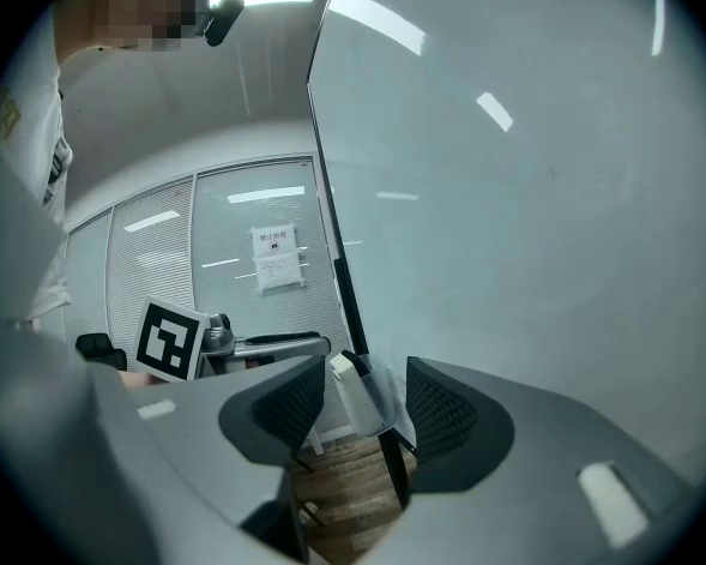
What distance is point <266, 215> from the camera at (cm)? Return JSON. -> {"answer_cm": 126.7}
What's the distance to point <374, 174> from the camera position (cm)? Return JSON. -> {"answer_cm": 17.5}
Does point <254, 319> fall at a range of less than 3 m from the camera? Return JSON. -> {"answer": true}
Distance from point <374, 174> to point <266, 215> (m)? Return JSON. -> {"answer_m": 1.347}
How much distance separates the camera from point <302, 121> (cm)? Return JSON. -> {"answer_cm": 140.9}
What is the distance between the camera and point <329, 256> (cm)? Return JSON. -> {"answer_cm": 134.8}
